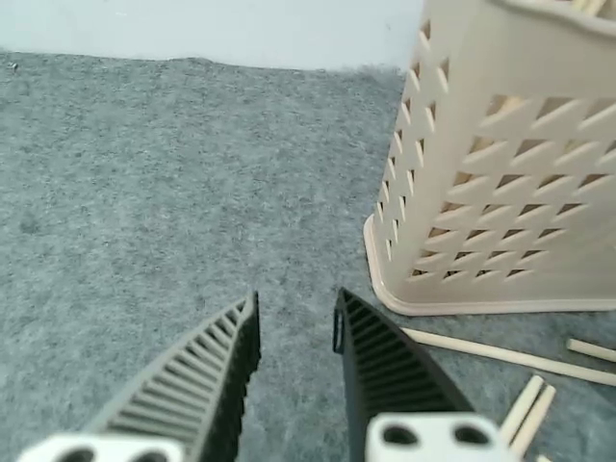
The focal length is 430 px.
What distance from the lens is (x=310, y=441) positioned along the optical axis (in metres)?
0.19

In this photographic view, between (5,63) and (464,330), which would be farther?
(5,63)

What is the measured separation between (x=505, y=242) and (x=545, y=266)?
33 millimetres

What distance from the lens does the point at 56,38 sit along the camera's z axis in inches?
15.67

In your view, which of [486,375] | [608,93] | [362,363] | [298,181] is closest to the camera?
[362,363]

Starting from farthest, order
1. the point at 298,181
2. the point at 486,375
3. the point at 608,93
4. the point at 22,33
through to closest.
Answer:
1. the point at 22,33
2. the point at 298,181
3. the point at 486,375
4. the point at 608,93

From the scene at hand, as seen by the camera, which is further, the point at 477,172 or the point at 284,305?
the point at 284,305

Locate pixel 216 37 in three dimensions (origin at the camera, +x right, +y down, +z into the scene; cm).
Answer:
(-8.2, -17.6, 38.9)

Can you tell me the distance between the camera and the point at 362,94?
0.36 m

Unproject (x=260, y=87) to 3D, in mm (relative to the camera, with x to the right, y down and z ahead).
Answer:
(-39, -121, 359)

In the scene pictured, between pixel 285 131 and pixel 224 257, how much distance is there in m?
0.12

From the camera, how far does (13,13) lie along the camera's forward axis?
0.39m

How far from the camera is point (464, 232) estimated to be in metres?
0.19

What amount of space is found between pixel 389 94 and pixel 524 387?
24.7 centimetres

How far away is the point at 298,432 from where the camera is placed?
0.19 metres

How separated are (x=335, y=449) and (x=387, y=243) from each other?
10.0cm

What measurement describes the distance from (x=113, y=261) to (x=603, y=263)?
261 mm

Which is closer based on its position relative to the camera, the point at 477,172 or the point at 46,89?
the point at 477,172

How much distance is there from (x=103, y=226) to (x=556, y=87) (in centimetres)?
24.1

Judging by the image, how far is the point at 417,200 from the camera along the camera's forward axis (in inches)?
7.27

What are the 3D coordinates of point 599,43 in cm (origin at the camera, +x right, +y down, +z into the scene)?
(8.3, -5.4, 12.3)

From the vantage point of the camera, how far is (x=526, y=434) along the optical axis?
0.588 feet

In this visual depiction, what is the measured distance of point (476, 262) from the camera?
0.675 feet
